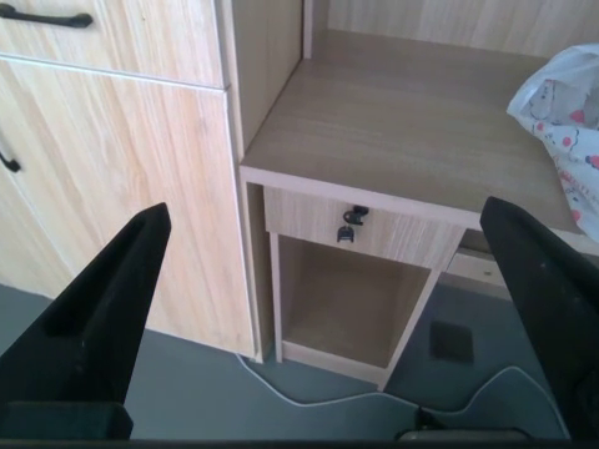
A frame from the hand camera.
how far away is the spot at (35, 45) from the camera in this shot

approximately 48.1 centimeters

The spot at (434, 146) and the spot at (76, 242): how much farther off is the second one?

approximately 20.5 centimeters

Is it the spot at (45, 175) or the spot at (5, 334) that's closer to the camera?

the spot at (45, 175)

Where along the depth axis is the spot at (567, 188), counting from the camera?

approximately 52.2 centimeters

